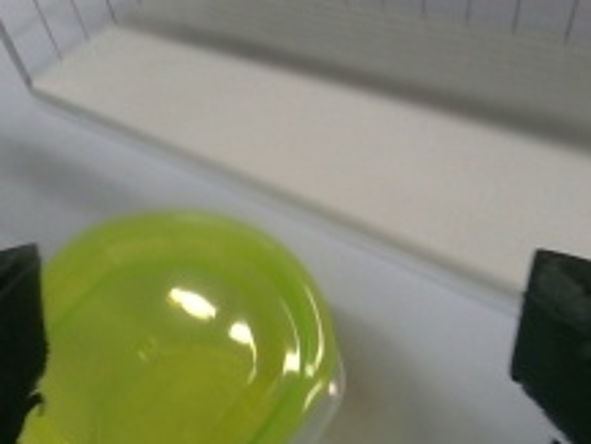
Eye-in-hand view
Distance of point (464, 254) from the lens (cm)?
23.8 centimetres
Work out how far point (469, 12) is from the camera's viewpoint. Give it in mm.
355 millimetres
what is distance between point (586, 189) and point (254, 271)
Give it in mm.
150 millimetres
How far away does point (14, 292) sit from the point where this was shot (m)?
0.077 metres
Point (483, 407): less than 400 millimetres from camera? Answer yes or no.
Yes
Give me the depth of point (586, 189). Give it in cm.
25.5 centimetres
